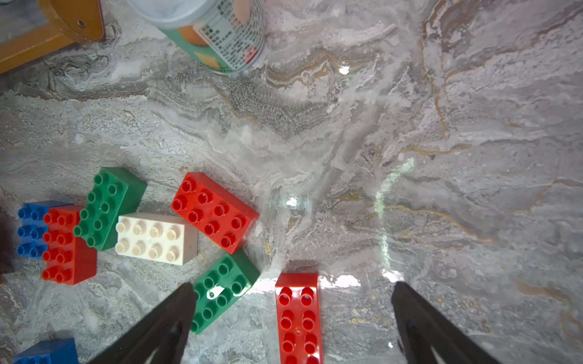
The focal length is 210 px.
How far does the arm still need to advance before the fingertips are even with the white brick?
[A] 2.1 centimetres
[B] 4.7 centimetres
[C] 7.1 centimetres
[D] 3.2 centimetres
[C] 7.1 centimetres
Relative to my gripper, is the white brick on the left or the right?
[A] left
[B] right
[A] left
